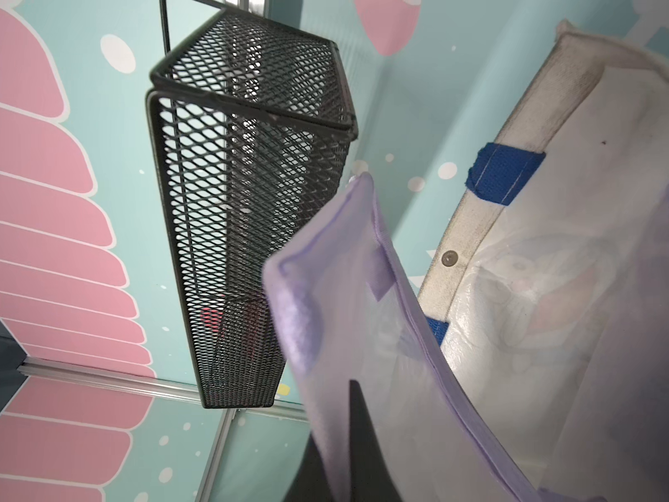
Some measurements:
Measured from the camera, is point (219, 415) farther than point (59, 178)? Yes.
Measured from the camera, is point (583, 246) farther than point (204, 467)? No.
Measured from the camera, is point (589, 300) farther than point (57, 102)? No.
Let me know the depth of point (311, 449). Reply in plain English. That's 0.068 metres.
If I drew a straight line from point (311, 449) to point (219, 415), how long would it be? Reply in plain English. The distance is about 0.908 metres.
